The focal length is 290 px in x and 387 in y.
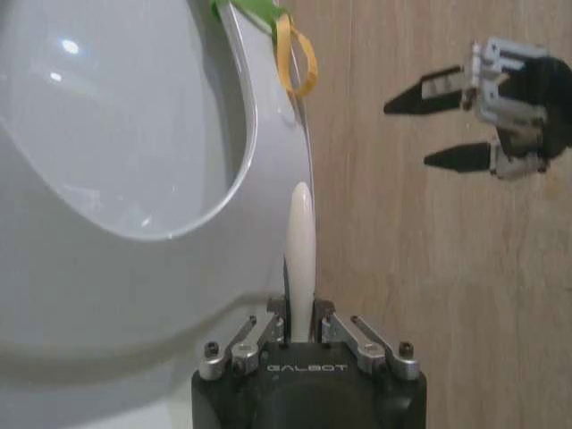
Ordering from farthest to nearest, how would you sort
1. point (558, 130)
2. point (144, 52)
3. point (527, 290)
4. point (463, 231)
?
point (463, 231) → point (527, 290) → point (144, 52) → point (558, 130)

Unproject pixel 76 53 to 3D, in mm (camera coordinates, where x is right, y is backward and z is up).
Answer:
(-186, -251, 107)

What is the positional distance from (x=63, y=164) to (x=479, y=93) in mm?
313

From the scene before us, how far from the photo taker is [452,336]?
48.2 centimetres

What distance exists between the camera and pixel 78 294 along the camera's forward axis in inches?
7.26

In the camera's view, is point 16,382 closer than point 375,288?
Yes

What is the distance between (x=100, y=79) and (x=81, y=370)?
0.188m

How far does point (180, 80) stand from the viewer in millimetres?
321

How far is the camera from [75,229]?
0.177 meters

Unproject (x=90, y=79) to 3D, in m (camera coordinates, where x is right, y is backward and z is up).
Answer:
(-0.177, -0.256, 0.092)

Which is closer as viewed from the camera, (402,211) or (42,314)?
(42,314)

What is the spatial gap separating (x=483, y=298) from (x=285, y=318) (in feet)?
1.416

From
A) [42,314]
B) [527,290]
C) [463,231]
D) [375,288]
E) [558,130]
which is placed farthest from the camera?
[375,288]

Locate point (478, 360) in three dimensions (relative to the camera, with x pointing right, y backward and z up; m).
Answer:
(0.304, -0.456, -0.173)

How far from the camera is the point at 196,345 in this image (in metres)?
0.267

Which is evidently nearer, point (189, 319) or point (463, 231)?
point (189, 319)

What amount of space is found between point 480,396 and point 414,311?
0.439 ft

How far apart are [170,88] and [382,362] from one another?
0.972ft

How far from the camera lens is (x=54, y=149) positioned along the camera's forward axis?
227 millimetres

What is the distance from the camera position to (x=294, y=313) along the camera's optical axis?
0.569ft

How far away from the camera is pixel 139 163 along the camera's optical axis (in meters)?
0.279

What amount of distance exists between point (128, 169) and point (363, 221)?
1.493 ft

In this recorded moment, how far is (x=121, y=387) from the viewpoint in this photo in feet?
0.752
